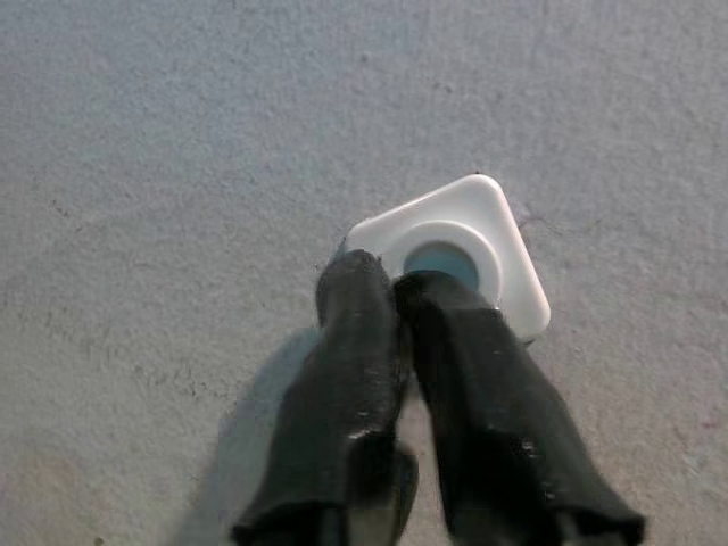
<question>the depth at the spot at pixel (162, 388)? [cm] Answer in a sentence.</question>
<answer>That's 16.3 cm.</answer>
<question>What is the distance between the camera and the spot at pixel (322, 200)? [cm] Tell me briefly.</question>
<answer>About 13.5 cm from the camera.</answer>
<question>Give the depth of the spot at pixel (71, 64) relative to the camera. [cm] Answer in a sentence.</question>
<answer>The depth is 16.2 cm.</answer>
<question>Quick one: the spot at pixel (231, 160) nearer the lens than the spot at pixel (491, 93)?</question>
<answer>no</answer>
